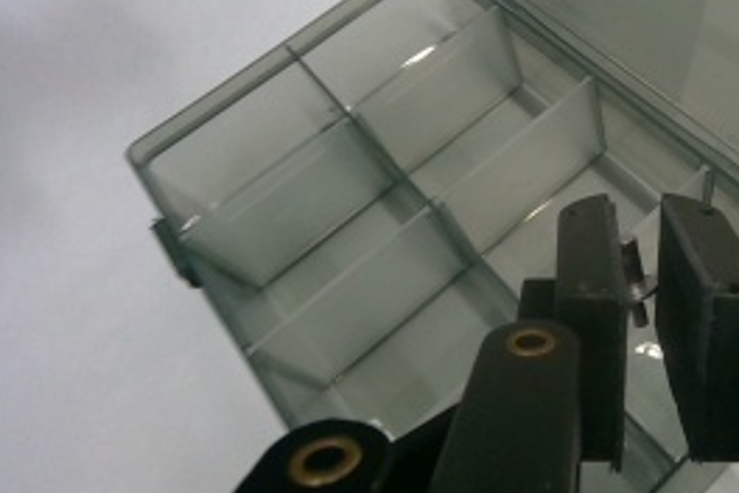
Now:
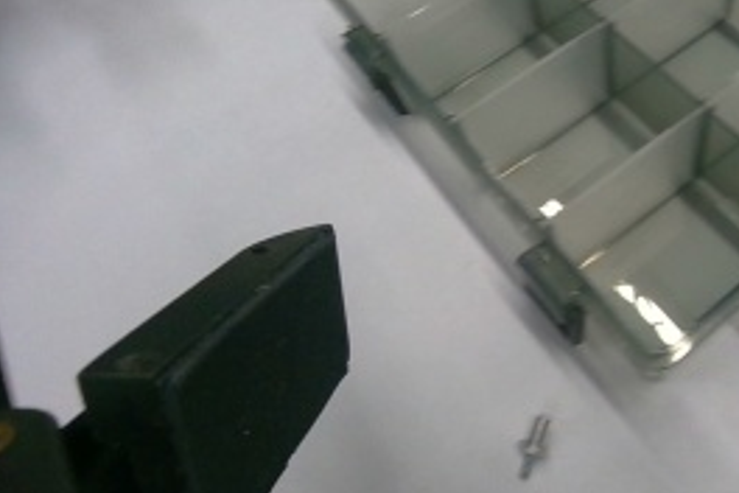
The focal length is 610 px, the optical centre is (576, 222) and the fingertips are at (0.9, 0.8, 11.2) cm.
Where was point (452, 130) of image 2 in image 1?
[251, 360]
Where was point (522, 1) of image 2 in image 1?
[364, 159]
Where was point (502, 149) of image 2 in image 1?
[346, 343]
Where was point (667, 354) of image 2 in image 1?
out of view
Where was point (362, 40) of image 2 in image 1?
[166, 237]
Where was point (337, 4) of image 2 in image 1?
[146, 189]
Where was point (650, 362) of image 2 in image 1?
out of view
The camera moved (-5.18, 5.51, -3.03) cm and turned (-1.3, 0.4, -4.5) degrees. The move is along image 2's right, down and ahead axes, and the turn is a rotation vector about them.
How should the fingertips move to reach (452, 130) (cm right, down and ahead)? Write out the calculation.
In image 1: (251, 360)
Lens distortion: small
Corrected for the turn = (251, 360) rotated by (1.3, -0.4, 4.5) degrees = (238, 320)
Shift in x = 238 − 452 = -214 px
Pixels from centre = 238 − 576 = -338 px
Depth = (focal length × move right − pixels from centre × move ahead) / shift = (610 × (-5.18) − (-338) × (-3.03)) / (-214) = (-3159.8 − 1024.14) / (-214) = -4183.94 / (-214) = 19.6 cm
Right of the camera = (x − centre x) × depth / focal length = (452 − 576) × 19.6 / 610 = -4.0 cm
Down from the camera = (y − centre y) × depth / focal length = (130 − 222) × 19.6 / 610 = -3.0 cm
From the fingertips = (right, down, depth) − fingertips = (-4.0, -3.0, 19.6) − (0.9, 0.8, 11.2) = (-4.9, -3.8, 8.4) cm
Would the fingertips close on that exact spot? no
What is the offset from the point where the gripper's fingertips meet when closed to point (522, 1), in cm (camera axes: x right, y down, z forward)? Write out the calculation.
In image 1: (364, 159)
Lens distortion: small
Corrected for the turn = (364, 159) rotated by (1.3, -0.4, 4.5) degrees = (365, 128)
Shift in x = 365 − 522 = -157 px
Pixels from centre = 365 − 576 = -211 px
Depth = (focal length × move right − pixels from centre × move ahead) / shift = (610 × (-5.18) − (-211) × (-3.03)) / (-157) = (-3159.8 − 639.33) / (-157) = -3799.13 / (-157) = 24.2 cm
Right of the camera = (x − centre x) × depth / focal length = (522 − 576) × 24.2 / 610 = -2.1 cm
Down from the camera = (y − centre y) × depth / focal length = (1 − 222) × 24.2 / 610 = -8.8 cm
From the fingertips = (right, down, depth) − fingertips = (-2.1, -8.8, 24.2) − (0.9, 0.8, 11.2) = (-3.0, -9.6, 13.0) cm
Would the fingertips close on that exact spot? no
